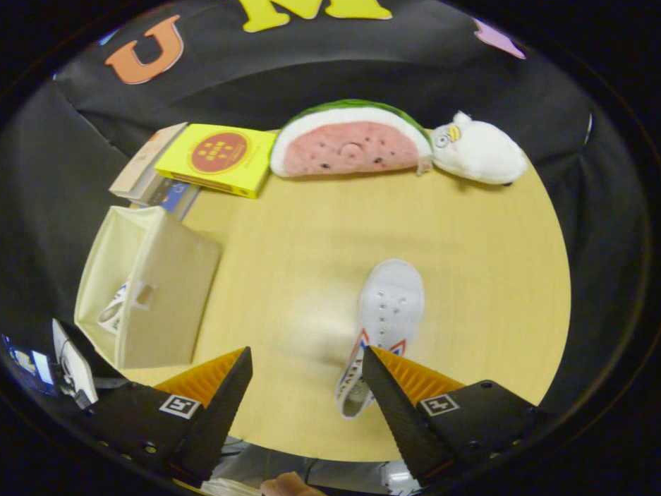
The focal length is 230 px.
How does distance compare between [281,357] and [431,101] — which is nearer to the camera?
[281,357]

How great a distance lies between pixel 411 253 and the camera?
0.331 meters

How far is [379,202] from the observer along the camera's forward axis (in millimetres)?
384

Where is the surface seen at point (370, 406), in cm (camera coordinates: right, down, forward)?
(6.1, 24.7, 23.3)

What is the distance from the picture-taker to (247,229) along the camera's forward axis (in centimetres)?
39.4

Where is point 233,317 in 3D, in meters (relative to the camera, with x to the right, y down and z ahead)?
(-0.151, 0.126, 0.318)

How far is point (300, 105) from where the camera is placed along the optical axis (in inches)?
19.26

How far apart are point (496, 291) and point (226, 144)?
1.970 feet

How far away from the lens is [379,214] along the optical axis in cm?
37.3

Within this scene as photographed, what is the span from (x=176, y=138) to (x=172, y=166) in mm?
160

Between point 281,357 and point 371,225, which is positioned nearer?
point 281,357

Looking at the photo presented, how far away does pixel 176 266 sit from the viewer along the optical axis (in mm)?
269

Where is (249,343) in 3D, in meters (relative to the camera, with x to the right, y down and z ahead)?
(-0.119, 0.165, 0.297)

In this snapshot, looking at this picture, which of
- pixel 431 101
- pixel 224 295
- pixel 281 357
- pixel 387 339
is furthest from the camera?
pixel 431 101

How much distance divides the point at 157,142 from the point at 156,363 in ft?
2.063

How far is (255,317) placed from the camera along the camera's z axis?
31.5 centimetres

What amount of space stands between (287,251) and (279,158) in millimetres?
190

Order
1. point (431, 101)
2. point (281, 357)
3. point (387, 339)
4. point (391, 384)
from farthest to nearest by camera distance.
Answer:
point (431, 101) > point (281, 357) > point (387, 339) > point (391, 384)

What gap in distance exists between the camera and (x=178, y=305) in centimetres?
27.3

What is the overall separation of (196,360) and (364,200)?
436 millimetres

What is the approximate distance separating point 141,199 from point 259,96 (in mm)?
428

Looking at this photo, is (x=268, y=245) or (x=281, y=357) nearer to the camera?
(x=281, y=357)

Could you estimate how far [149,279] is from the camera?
0.224 meters
